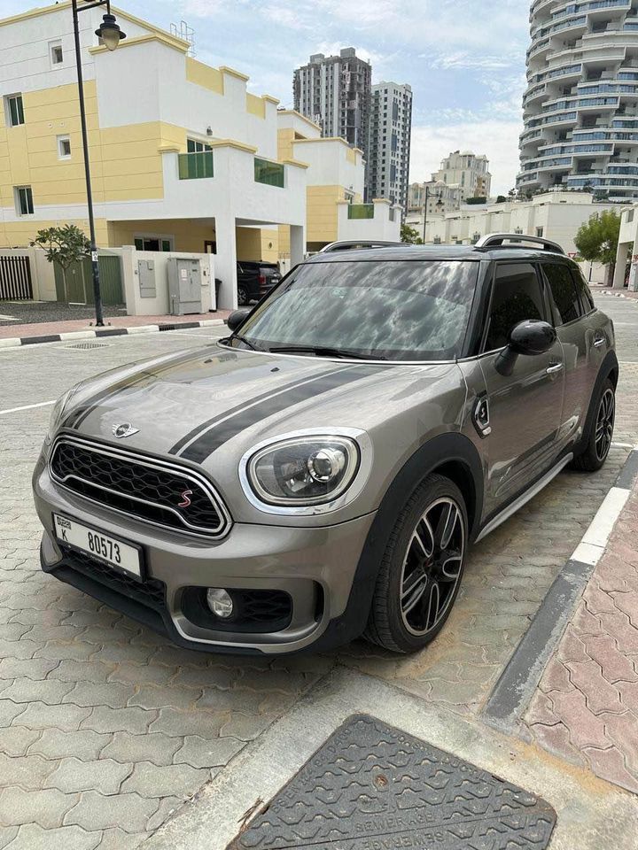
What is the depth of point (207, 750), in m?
2.15
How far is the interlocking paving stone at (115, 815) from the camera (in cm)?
190.9
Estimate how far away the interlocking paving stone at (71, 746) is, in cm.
218.0
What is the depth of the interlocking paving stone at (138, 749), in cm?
216.2
